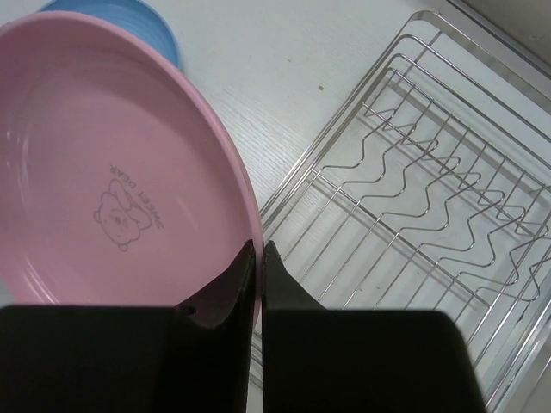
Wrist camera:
<question>Estimate depth: pixel (209, 89). Report lengths in centimeters. A rough figure will do.</question>
<answer>43 centimetres</answer>
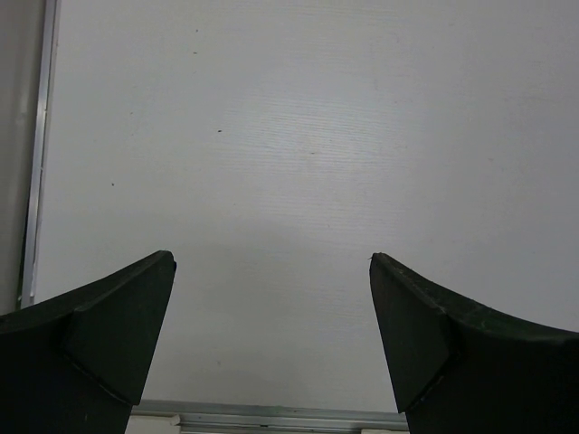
<question>Estimate depth: pixel (42, 204). Report lengths in centimeters. A rough figure will do.</question>
<answer>40 centimetres</answer>
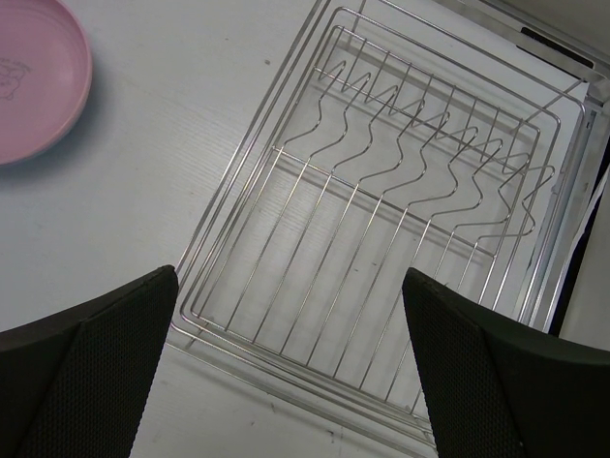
<question>Estimate depth: pixel (187, 411). Report lengths in centimeters. A rough figure will do.</question>
<answer>39 centimetres</answer>
